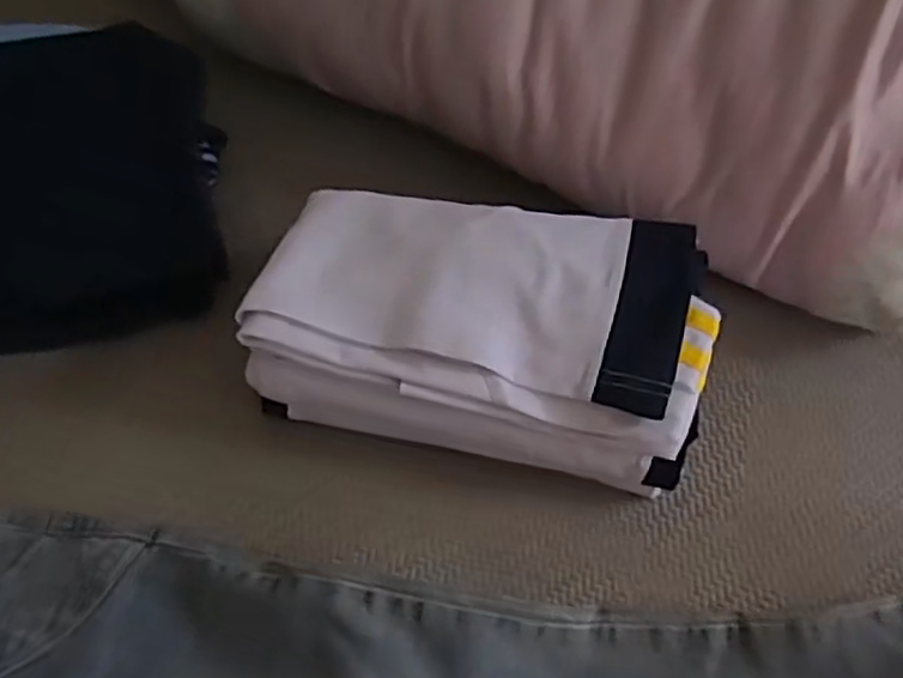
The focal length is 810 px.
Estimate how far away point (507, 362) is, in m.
0.43
